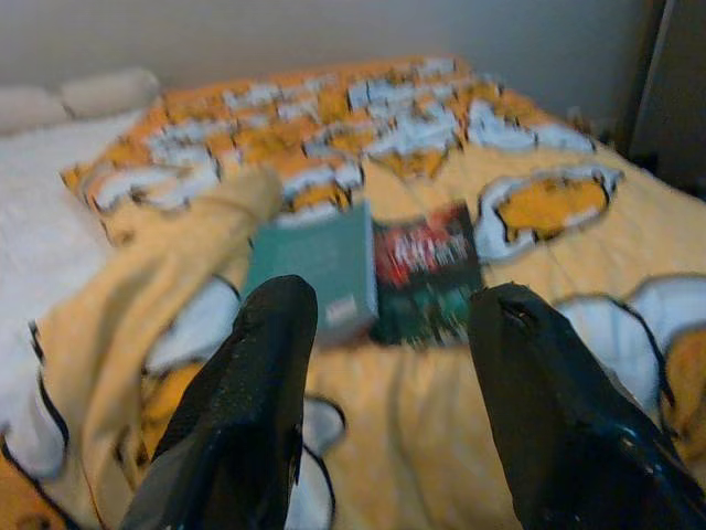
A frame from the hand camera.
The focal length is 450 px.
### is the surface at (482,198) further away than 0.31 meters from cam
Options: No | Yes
Yes

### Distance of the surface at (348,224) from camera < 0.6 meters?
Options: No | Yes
Yes

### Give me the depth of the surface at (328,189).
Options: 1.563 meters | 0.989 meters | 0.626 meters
0.626 meters

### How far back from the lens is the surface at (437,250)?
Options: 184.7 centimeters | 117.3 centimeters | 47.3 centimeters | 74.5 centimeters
47.3 centimeters

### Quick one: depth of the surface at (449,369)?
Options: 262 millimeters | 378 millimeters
378 millimeters

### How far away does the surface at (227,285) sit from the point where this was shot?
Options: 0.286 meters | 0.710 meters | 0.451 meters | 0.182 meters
0.451 meters

